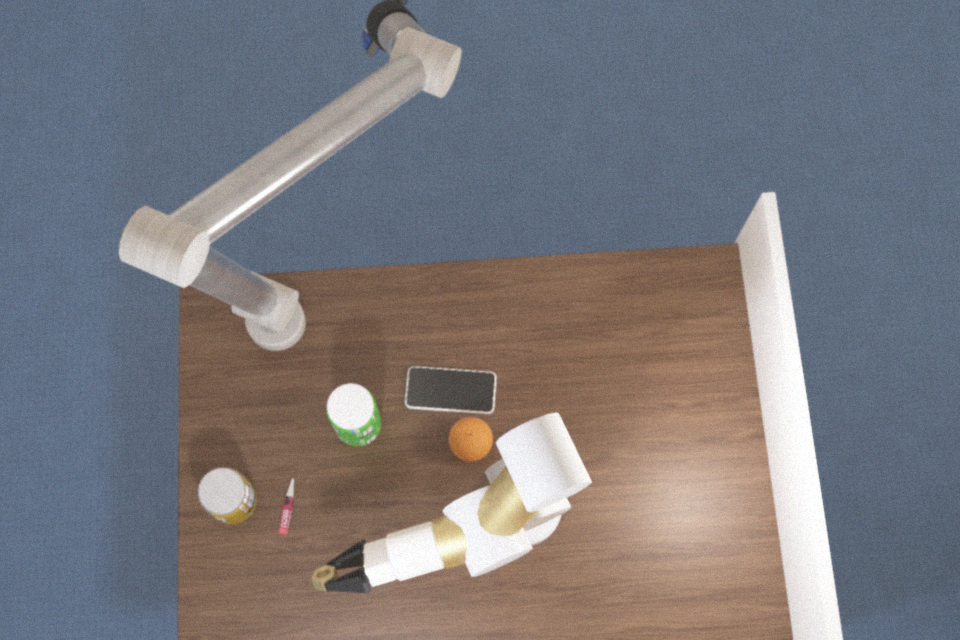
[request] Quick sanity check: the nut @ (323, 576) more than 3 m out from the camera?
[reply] no
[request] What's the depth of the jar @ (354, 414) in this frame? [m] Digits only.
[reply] 1.88
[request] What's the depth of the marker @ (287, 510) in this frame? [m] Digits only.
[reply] 1.95
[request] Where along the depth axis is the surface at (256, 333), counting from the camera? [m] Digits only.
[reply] 2.02
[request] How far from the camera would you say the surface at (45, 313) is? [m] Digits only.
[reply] 2.91
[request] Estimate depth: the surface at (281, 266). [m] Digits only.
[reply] 2.94
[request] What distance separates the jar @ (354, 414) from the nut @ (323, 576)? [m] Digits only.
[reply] 0.27
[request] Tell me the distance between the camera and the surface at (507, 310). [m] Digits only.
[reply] 2.07
